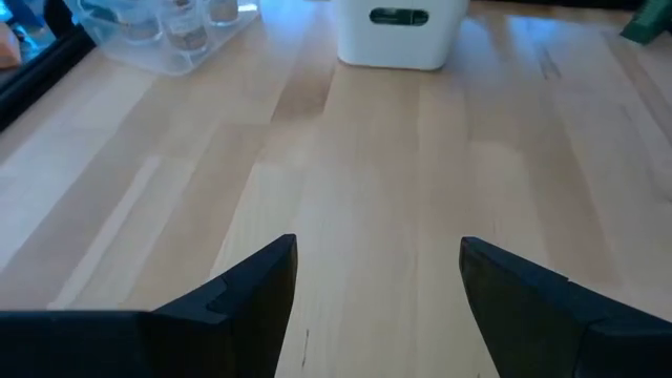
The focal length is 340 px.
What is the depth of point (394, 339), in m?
0.208
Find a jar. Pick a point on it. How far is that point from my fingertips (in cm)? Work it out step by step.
Where the fingertips would meet: pixel (370, 252), depth ~ 11.0 cm
Jar: pixel (185, 32), depth ~ 36.2 cm
Ahead = object depth - fingertip depth = 36.2 - 11.0 = 25.2 cm
Right of the fingertips ~ -17.5 cm
Down from the fingertips ~ -19.1 cm
Straight-line distance = sqrt(ahead**2 + right**2 + down**2) = sqrt(25.2**2 + (-17.5)**2 + (-19.1)**2) = 36.1 cm
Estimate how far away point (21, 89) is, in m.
0.333
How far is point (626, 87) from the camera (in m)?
0.366
